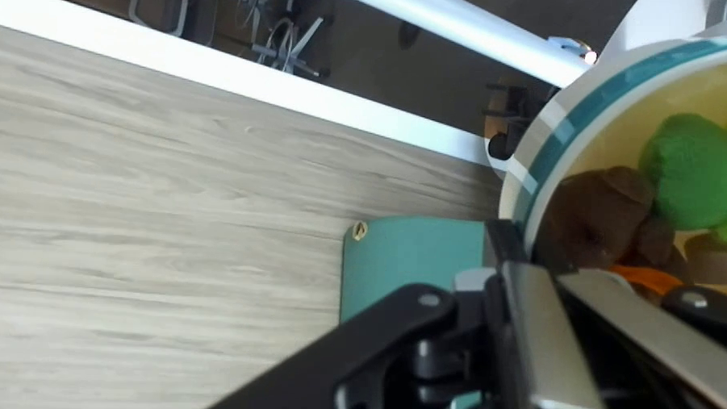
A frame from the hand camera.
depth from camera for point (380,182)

1.68 meters

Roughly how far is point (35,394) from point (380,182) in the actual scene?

0.93 meters

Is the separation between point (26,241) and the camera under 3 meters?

Yep

